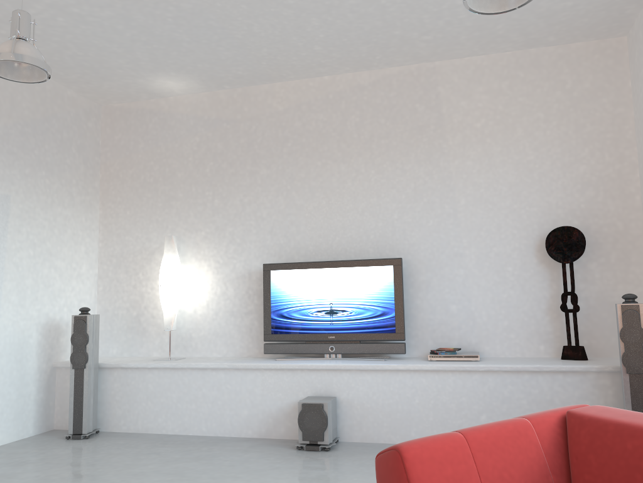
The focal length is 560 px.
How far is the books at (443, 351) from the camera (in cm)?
493.7
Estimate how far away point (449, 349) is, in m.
4.912
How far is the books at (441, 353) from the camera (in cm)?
493.2
